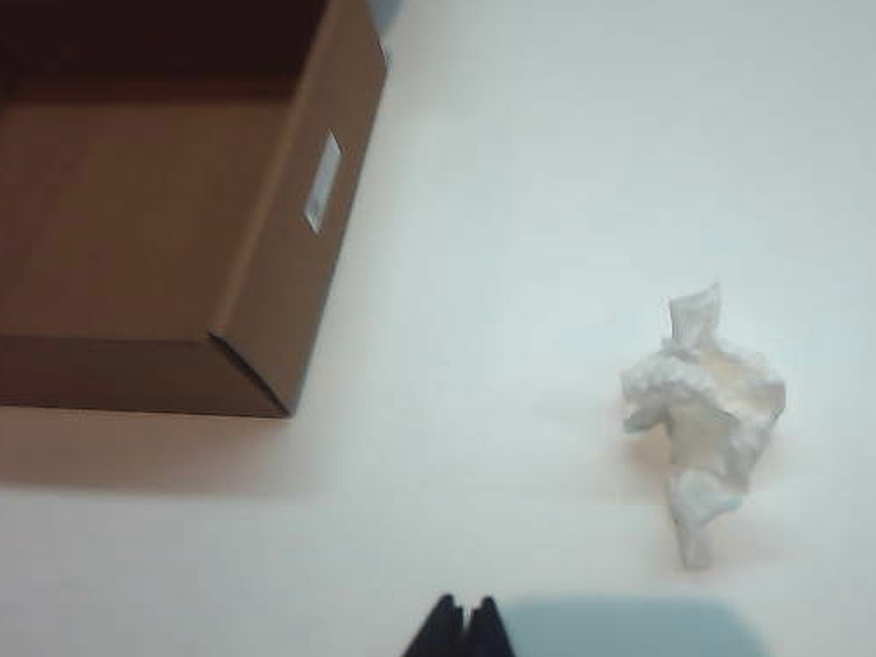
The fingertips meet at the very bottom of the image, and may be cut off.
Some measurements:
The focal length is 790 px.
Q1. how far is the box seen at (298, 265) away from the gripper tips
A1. 22.1 cm

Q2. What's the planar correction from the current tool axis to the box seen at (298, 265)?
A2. left: 8.5 cm, down: 5.4 cm

